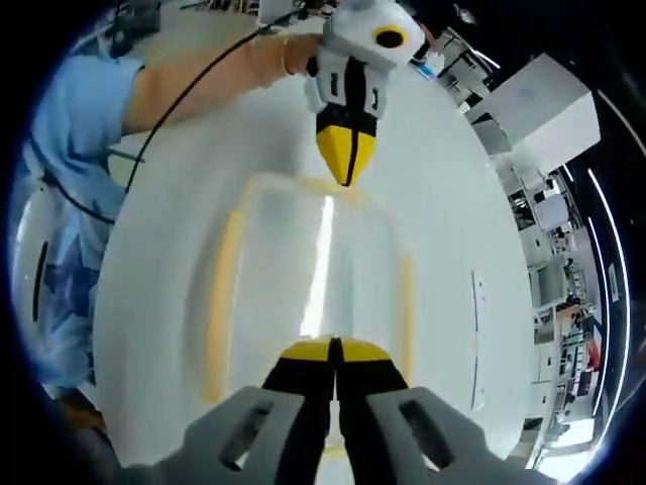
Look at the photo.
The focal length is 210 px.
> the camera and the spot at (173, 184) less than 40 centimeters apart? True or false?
true
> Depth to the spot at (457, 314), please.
30.9 centimeters
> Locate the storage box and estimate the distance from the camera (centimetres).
(303, 293), 20.9 centimeters
